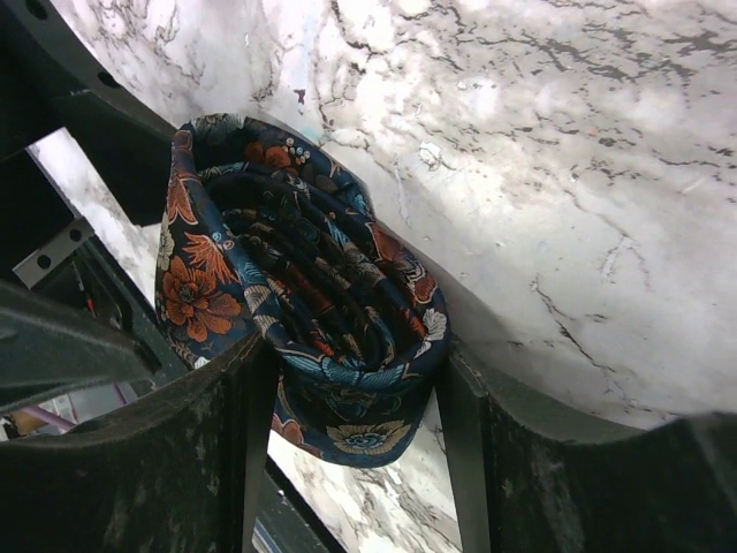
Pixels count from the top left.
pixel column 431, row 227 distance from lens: 0.142 m
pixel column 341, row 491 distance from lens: 0.228 m
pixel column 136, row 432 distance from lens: 0.065 m
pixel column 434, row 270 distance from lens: 0.146 m
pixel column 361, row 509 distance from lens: 0.220 m
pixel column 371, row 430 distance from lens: 0.128 m
